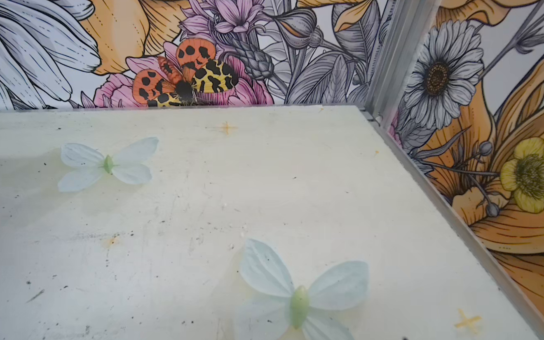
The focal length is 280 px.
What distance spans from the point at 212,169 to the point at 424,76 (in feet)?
1.042

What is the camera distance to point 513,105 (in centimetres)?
29.6

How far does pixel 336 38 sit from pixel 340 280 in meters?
0.336

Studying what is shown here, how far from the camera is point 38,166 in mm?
279

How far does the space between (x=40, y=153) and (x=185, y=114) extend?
170mm

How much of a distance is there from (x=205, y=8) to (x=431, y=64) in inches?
11.94

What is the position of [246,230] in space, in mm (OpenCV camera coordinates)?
(-24, 52, 242)

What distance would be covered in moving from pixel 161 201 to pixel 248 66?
0.808ft

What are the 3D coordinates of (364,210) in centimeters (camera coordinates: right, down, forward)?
(9.0, 4.0, 27.5)

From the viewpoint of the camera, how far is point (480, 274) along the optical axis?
23.1 cm

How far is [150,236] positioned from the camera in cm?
22.6

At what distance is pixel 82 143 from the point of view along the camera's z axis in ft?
1.038

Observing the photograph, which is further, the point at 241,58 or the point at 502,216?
the point at 241,58

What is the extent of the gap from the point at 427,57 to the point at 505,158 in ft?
0.558

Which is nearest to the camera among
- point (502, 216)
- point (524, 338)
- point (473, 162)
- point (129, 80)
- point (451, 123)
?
point (524, 338)

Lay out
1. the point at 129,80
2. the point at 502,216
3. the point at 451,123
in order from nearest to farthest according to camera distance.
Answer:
1. the point at 502,216
2. the point at 451,123
3. the point at 129,80

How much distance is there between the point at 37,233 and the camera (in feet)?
0.712

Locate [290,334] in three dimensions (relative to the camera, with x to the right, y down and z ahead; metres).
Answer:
(0.012, 0.105, 0.177)

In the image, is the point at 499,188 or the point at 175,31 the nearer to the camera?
the point at 499,188

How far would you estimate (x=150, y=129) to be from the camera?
34.9 cm

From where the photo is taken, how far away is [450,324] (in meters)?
0.195

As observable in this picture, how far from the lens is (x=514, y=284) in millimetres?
281

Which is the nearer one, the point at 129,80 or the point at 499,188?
the point at 499,188
